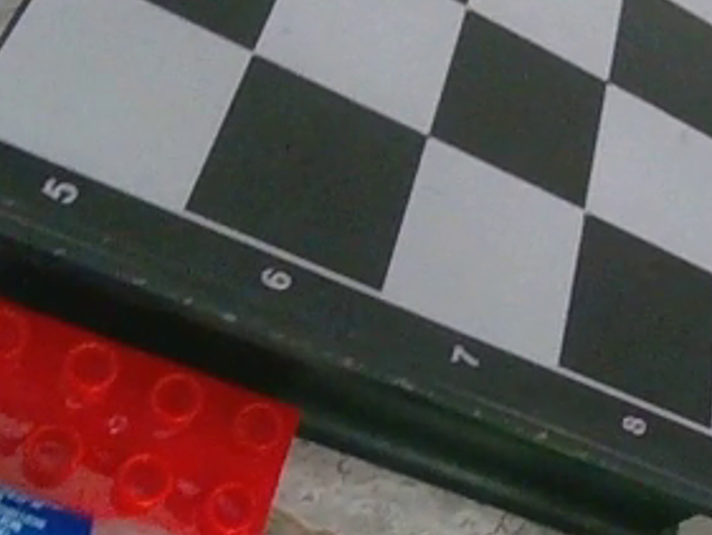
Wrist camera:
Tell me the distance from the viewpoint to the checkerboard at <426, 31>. 22.4 cm
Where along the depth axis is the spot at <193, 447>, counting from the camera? 19.1 cm
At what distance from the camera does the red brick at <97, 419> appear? 18.7 cm
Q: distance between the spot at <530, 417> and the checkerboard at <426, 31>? 9.0 cm
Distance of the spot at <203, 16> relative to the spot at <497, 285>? 8.0 cm
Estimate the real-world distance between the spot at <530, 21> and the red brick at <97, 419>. 13.4 cm
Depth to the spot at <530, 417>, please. 19.3 cm
